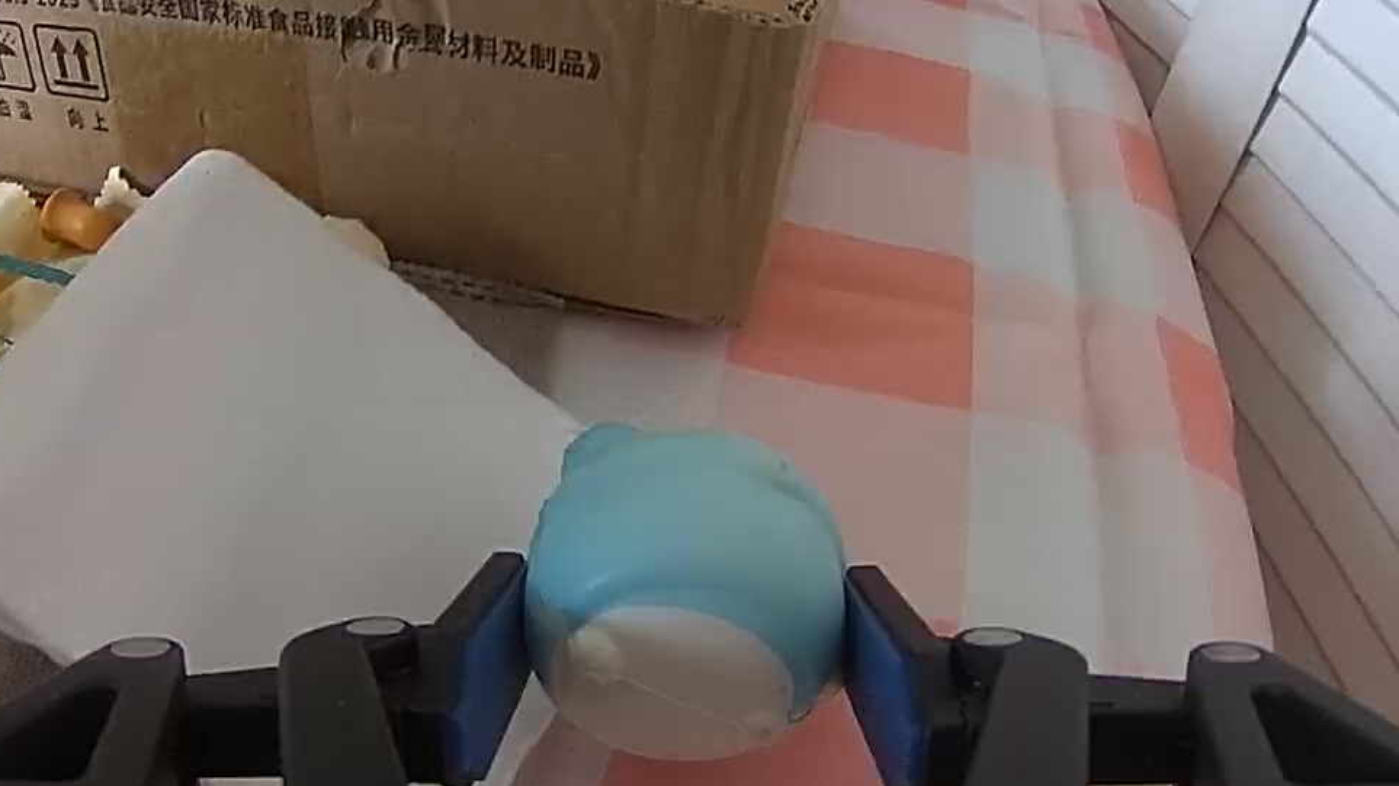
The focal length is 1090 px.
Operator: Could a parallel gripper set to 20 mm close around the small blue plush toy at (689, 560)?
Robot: no
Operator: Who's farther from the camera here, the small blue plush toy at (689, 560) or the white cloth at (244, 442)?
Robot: white cloth
